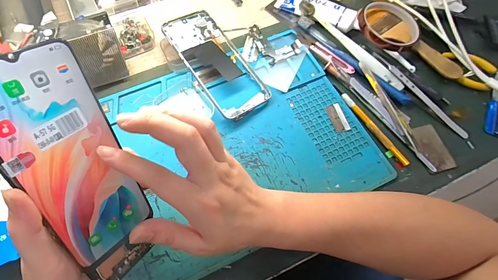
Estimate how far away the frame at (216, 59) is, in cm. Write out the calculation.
Edge pixels: (178, 17), (251, 110)
Physical size across the view ≈ 15.8 cm
Size in pixels = √((251 - 178)² + (110 - 17)²) = 118 px
Focal length ≈ 280 px
Depth = focal length · physical size / size in pixels = 280 · 15.8 / 118 = 37.5 cm
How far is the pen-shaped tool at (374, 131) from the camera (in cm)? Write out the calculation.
Edge pixels: (342, 94), (407, 165)
Physical size across the view ≈ 12.3 cm
Size in pixels = √((407 - 342)² + (165 - 94)²) = 96 px
Depth = focal length · physical size / size in pixels = 280 · 12.3 / 96 = 35.9 cm
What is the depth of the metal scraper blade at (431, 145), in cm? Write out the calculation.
Edge pixels: (416, 127), (444, 171)
Physical size across the view ≈ 6.5 cm
Size in pixels = √((444 - 416)² + (171 - 127)²) = 52 px
Depth = focal length · physical size / size in pixels = 280 · 6.5 / 52 = 35.0 cm
